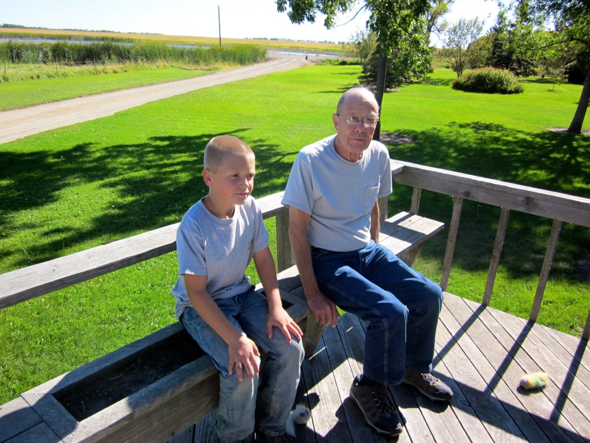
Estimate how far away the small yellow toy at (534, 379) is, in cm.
236.3
